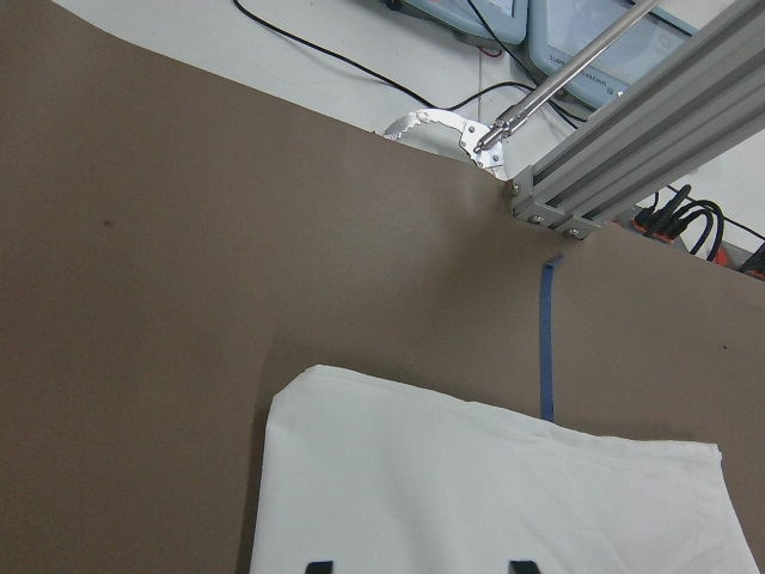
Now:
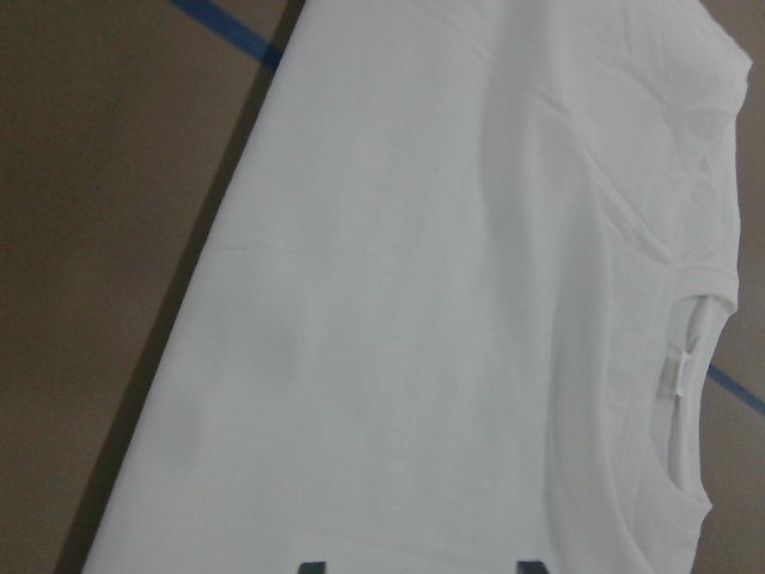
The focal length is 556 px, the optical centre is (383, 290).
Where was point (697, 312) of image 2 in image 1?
out of view
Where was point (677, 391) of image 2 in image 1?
out of view
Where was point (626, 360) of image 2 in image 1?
out of view
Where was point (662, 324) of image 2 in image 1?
out of view
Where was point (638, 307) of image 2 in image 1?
out of view
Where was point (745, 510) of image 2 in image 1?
out of view
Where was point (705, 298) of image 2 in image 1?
out of view
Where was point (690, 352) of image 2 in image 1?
out of view
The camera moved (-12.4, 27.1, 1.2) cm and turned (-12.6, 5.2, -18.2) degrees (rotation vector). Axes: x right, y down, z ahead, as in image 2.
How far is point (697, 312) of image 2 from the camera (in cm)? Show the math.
Match in image 1: out of view, so can't triangulate
Estimated depth: about 37.9 cm
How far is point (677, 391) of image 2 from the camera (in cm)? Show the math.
Match in image 1: out of view, so can't triangulate
Estimated depth: about 36.6 cm
